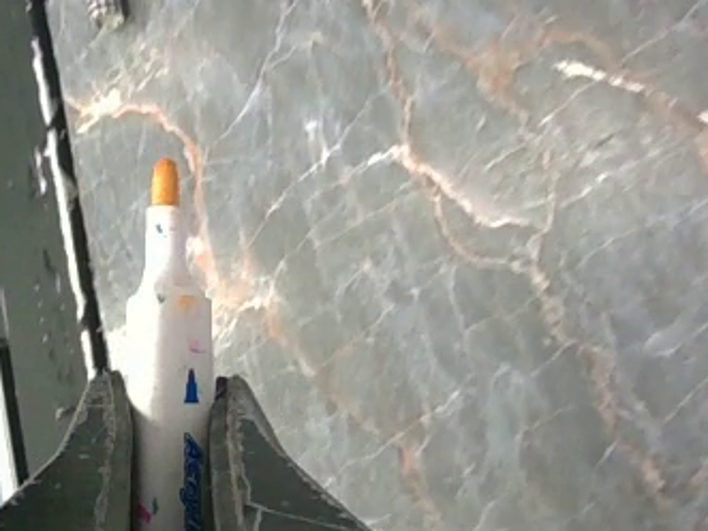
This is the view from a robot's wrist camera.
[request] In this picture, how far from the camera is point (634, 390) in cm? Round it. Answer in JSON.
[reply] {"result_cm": 18}
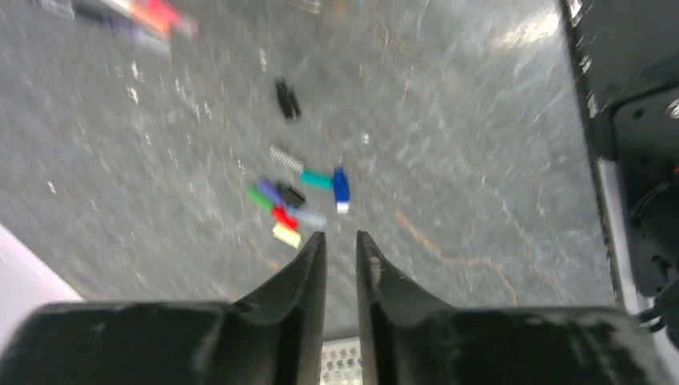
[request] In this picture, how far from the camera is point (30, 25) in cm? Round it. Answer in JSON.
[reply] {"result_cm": 31}
